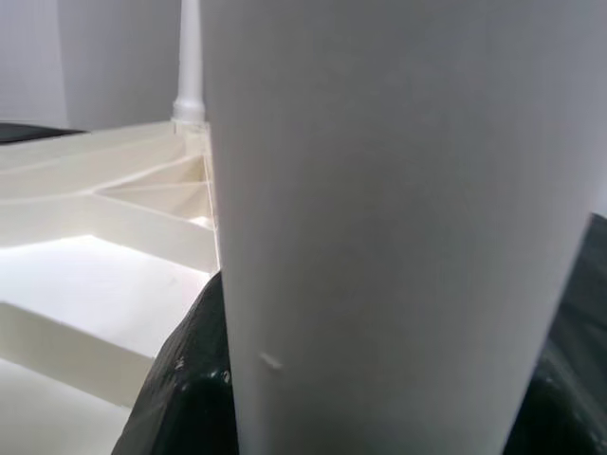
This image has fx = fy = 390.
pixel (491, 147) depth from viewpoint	5 cm.
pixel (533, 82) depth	5 cm.
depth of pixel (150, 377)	6 cm.
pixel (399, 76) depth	4 cm.
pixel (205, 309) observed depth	7 cm.
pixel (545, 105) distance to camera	5 cm.
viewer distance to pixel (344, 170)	5 cm.
